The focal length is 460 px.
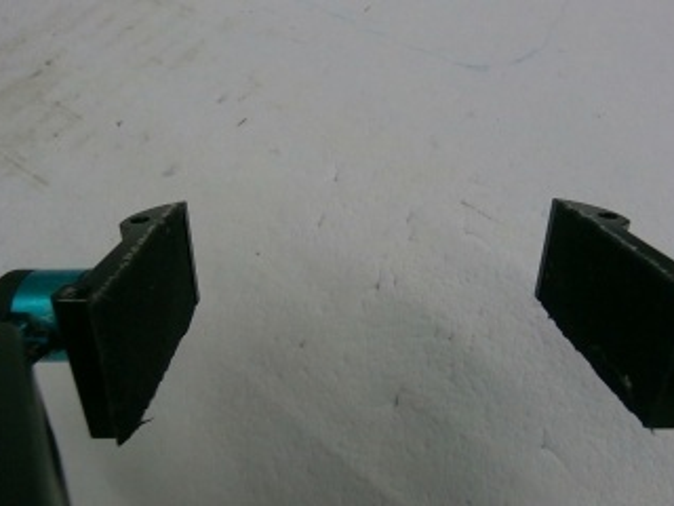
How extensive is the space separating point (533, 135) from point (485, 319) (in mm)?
78

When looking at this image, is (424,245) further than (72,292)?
Yes

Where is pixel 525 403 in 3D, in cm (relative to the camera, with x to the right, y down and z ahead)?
(4.8, 3.8, 11.6)

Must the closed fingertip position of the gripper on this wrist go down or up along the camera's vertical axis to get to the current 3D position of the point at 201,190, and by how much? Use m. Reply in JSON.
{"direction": "up", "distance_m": 0.027}

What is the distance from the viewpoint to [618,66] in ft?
0.620

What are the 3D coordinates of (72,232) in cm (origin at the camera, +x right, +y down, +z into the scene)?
(-8.1, -0.6, 13.8)

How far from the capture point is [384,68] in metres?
0.183

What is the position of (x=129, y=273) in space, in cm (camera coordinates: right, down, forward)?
(-3.5, 0.3, 7.6)

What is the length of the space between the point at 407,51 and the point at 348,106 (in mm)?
42

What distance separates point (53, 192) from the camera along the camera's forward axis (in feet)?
0.478

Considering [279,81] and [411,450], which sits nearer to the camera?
[411,450]

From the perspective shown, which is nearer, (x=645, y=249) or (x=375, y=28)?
(x=645, y=249)

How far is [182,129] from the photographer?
162 mm

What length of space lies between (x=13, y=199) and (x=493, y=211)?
0.154 m

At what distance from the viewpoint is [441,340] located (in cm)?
12.4

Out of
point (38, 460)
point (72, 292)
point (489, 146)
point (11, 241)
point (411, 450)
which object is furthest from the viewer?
point (489, 146)

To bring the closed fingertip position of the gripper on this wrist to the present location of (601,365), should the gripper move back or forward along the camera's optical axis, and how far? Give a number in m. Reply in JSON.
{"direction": "back", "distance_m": 0.025}

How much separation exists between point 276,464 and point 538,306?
82mm

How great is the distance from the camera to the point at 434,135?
16.4 cm

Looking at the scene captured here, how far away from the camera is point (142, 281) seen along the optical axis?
80 mm

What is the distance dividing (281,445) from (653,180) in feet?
0.487

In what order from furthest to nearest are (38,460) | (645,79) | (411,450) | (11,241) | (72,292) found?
(645,79)
(11,241)
(411,450)
(72,292)
(38,460)

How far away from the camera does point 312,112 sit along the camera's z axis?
169 mm

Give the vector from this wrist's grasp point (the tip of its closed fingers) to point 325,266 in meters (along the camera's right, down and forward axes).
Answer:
(-0.010, -0.002, 0.022)

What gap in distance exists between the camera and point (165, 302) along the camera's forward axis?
90 millimetres

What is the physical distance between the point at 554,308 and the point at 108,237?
0.124 m

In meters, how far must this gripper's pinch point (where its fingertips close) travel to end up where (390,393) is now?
0.030
